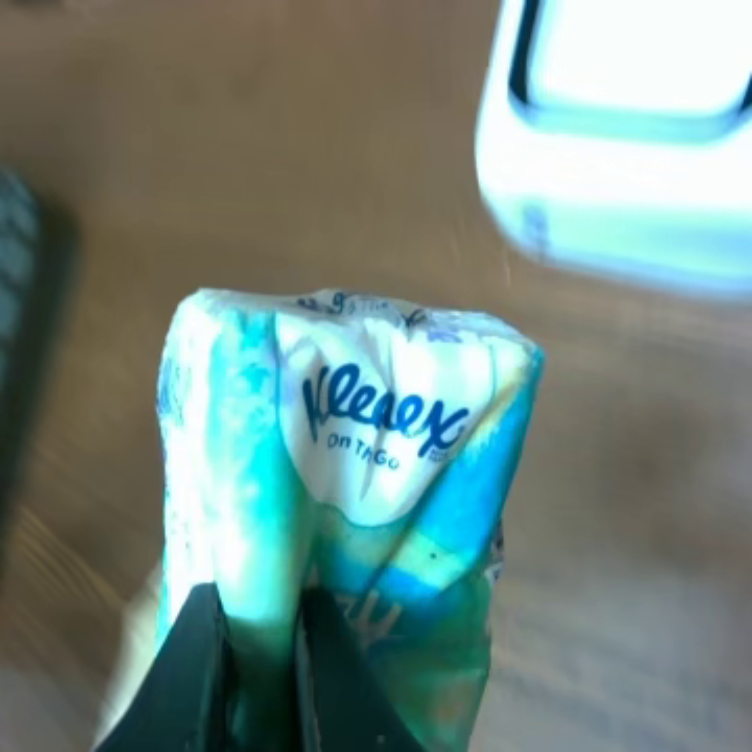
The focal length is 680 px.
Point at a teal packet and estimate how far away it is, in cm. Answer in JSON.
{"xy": [345, 400], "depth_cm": 8.6}
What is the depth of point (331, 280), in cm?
32.2
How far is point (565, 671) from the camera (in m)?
0.231
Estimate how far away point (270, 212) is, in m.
0.355
